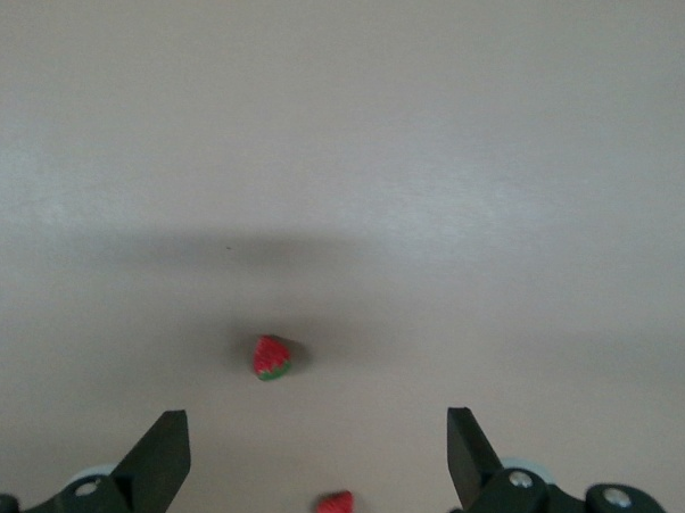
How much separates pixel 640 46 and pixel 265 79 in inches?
12.37

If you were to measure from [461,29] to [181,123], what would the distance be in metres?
0.249

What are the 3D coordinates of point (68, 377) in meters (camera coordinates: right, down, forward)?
(-0.243, 0.107, 0.391)

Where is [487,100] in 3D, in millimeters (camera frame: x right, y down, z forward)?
(122, -131, 367)

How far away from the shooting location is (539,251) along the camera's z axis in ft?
1.227

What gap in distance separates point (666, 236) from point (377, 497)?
34.1cm

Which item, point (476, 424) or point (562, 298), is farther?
point (562, 298)

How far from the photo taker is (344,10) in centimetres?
36.6

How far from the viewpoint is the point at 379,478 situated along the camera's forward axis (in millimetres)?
393

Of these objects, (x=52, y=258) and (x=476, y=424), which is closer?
(x=476, y=424)

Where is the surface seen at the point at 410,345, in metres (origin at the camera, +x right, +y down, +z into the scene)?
(0.059, 0.077, 0.383)

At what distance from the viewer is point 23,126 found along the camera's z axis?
377mm

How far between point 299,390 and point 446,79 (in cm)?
29.6

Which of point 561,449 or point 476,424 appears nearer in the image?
point 476,424

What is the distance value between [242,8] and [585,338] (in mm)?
407

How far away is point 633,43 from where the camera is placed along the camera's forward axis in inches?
14.22

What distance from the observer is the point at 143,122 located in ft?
1.230

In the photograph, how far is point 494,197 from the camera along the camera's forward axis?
372 mm

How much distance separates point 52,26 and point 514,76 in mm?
391

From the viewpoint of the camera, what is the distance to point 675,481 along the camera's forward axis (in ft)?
1.270

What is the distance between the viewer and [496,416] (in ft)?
1.266
